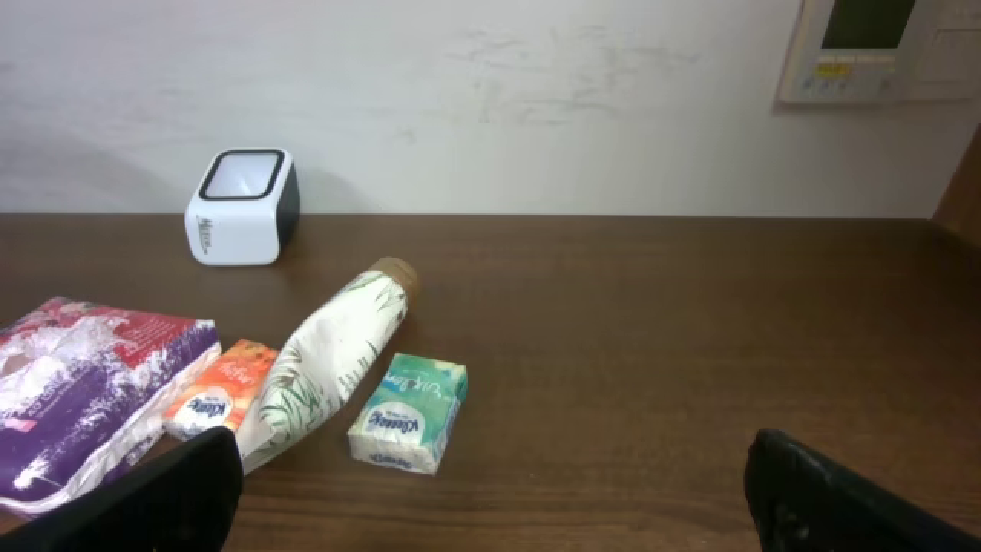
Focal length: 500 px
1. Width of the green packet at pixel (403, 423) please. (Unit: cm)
5.3 centimetres.
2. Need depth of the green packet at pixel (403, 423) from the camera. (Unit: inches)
11.3 inches.
